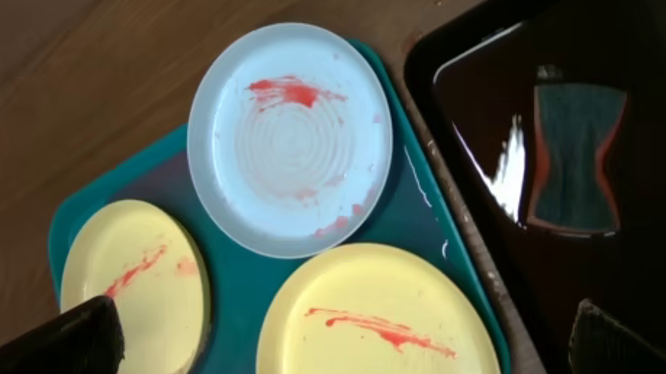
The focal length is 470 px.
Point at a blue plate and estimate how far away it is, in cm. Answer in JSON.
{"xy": [295, 139], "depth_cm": 39.0}
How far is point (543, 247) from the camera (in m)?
0.312
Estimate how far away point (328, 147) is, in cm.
37.8
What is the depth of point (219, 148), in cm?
41.5
